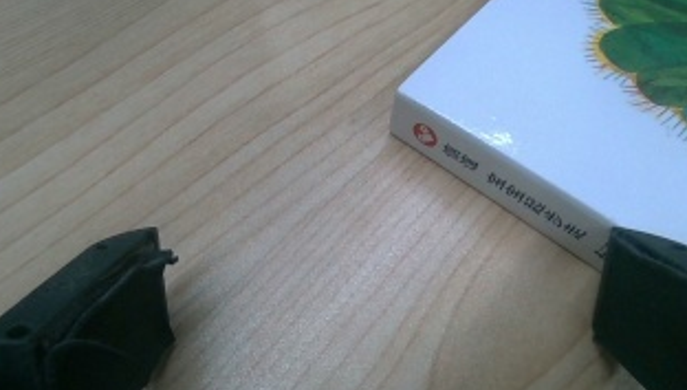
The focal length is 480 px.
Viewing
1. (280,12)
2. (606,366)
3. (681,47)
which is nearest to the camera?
(606,366)

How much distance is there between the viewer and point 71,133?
0.122 m

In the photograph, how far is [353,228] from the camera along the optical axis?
10.9 centimetres

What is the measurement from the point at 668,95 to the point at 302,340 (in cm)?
9.8

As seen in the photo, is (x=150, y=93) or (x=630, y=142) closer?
(x=630, y=142)

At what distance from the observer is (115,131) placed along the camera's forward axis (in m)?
0.123

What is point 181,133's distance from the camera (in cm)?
12.3

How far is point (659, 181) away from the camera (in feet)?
0.325

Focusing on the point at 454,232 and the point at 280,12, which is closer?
the point at 454,232

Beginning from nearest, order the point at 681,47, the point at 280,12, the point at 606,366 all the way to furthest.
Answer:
the point at 606,366, the point at 681,47, the point at 280,12

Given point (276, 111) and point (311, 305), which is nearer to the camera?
point (311, 305)

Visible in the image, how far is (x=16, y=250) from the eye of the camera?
105 millimetres

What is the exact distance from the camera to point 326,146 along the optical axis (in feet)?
0.397

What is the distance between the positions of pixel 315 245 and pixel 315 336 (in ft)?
0.067

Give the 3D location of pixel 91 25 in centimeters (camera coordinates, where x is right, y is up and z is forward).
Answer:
(-7.5, 5.0, 14.1)

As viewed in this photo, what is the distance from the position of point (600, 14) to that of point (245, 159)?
96 millimetres

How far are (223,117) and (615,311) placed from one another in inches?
3.85

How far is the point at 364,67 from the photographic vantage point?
13.5cm

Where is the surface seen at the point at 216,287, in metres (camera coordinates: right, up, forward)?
(-0.028, -0.020, 0.102)

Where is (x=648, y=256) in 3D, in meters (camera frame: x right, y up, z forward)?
(0.048, -0.010, 0.076)

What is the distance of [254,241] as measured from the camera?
0.354 feet

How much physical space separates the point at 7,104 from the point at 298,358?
104mm
